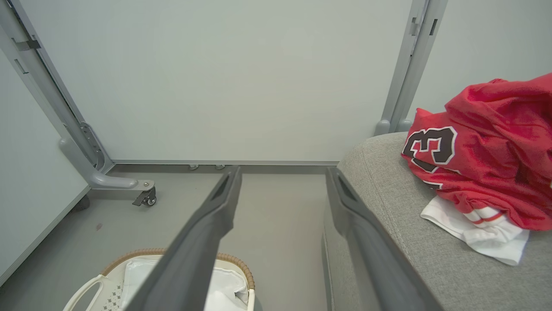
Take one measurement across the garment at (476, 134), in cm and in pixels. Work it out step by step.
True span ≈ 13.8 cm
Edges: (476, 84), (476, 225)
Span in the image = 225 - 84 = 141 px
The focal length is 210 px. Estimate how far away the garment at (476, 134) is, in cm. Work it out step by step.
Depth = focal length · true span / span in the image = 210 · 13.8 / 141 = 20.6 cm
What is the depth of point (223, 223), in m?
0.083
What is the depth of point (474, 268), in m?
0.179
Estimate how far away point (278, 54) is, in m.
0.544
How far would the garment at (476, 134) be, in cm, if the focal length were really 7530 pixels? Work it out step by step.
Depth = focal length · true span / span in the image = 7530 · 13.8 / 141 = 737.0 cm
